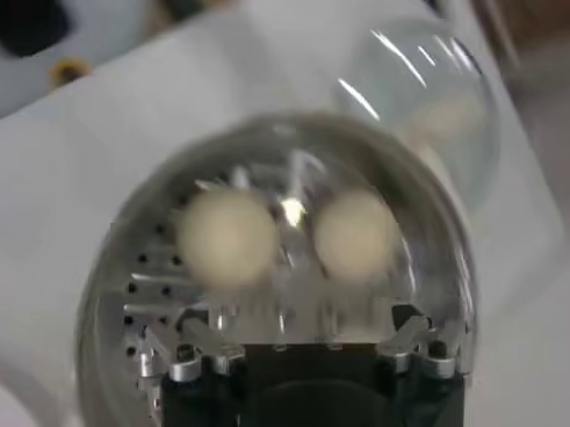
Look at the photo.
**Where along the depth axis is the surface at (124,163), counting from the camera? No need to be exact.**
Depth: 42 centimeters.

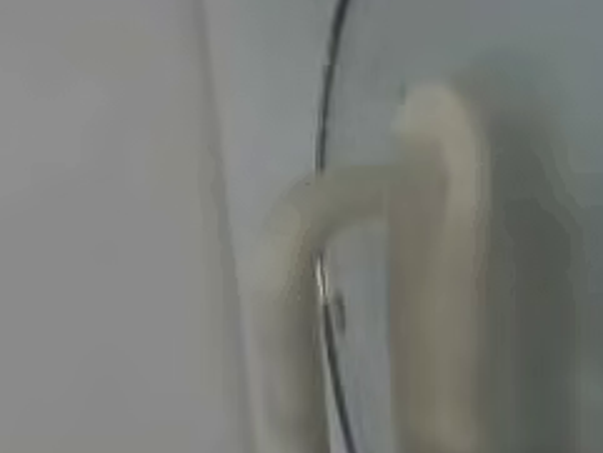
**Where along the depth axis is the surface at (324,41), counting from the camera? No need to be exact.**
Depth: 33 centimeters.

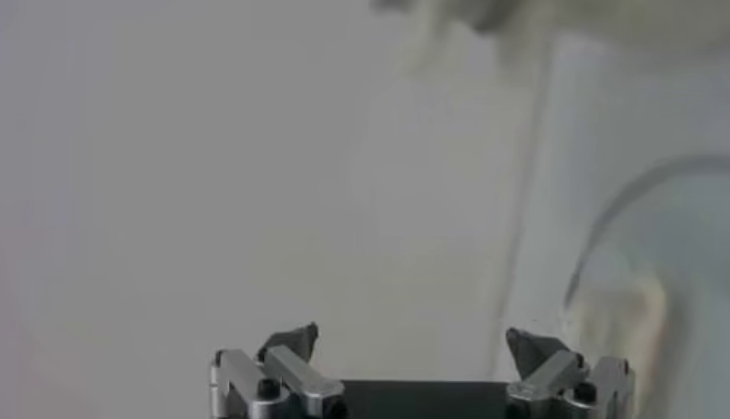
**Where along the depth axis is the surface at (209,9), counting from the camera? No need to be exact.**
Depth: 61 centimeters.

